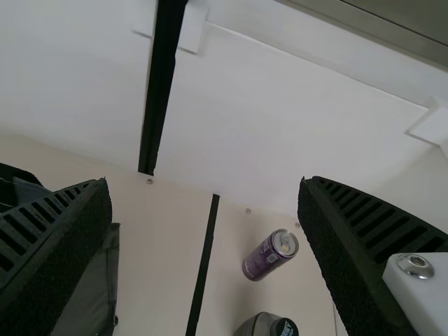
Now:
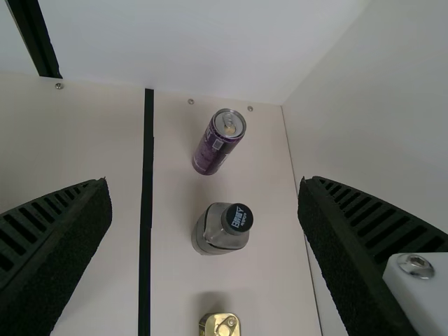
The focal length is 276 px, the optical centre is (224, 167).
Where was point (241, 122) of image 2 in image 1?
[295, 243]
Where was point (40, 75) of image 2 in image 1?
[138, 170]
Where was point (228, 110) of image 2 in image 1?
[285, 230]
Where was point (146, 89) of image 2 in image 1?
[214, 195]
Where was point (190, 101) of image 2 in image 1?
[247, 210]
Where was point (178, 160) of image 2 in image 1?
[231, 262]
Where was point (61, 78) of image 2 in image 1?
[152, 175]
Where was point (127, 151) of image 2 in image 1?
[190, 245]
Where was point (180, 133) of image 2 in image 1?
[235, 237]
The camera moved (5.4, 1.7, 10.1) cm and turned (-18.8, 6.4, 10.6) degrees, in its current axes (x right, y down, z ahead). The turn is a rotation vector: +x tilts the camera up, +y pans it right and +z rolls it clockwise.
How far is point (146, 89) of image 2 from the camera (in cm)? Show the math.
In image 1: (214, 195)
Lens distortion: small
Without the rotation = (214, 195) rotated by (18.8, -6.4, -10.6) degrees = (179, 108)
Parallax in x = 179 - 146 = 33 px
Pixels from centre = 179 - 224 = -45 px
Depth = (focal length · move right - pixels from centre · move ahead) / parallax = (276 · 5.4 - (-45) · 10.1) / 33 = (1490.4 - (-454.5)) / 33 = 1944.9 / 33 = 58.9 cm
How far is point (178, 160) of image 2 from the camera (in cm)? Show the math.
In image 1: (231, 262)
Lens distortion: small
Without the rotation = (231, 262) rotated by (18.8, -6.4, -10.6) degrees = (209, 168)
Parallax in x = 209 - 178 = 31 px
Pixels from centre = 209 - 224 = -15 px
Depth = (focal length · move right - pixels from centre · move ahead) / parallax = (276 · 5.4 - (-15) · 10.1) / 31 = (1490.4 - (-151.5)) / 31 = 1641.9 / 31 = 53.0 cm
